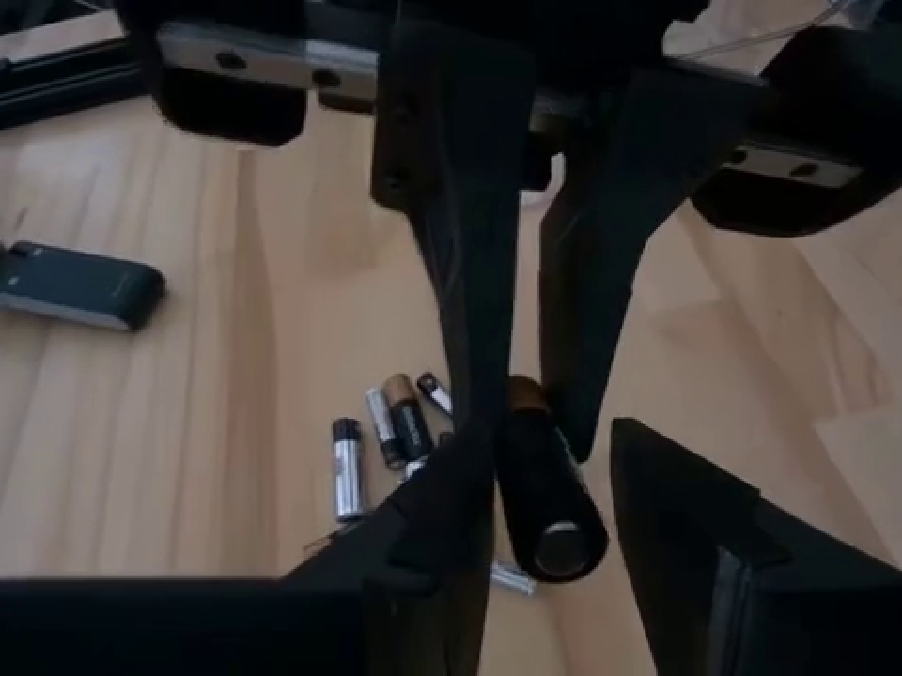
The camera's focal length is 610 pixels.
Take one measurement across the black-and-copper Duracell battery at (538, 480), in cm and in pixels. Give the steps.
Actual size ≈ 1.3 cm
Endpoints: (502, 497), (576, 463)
Size in pixels = √((576 − 502)² + (497 − 463)²) = 81 px
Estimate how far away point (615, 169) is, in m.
0.122
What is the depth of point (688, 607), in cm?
7.3
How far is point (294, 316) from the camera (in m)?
0.353
